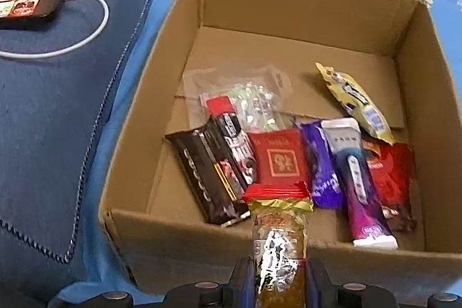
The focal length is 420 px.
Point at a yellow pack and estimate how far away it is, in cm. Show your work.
Pixel: (352, 96)
Opposite edges: (325, 66), (391, 143)
Apparent size = sqrt((391 - 325)^2 + (143 - 66)^2) = 101 px
Real size: about 11.2 cm
Distance = focal length * real size / apparent size = 420 * 11.2 / 101 = 46.6 cm
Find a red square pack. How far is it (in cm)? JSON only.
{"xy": [279, 158], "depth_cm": 38.7}
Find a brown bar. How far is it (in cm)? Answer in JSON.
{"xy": [203, 178], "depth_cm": 37.0}
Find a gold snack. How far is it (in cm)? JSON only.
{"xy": [280, 268], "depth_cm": 14.4}
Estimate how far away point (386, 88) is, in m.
0.494
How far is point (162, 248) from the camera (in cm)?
27.9
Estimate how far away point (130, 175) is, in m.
0.311
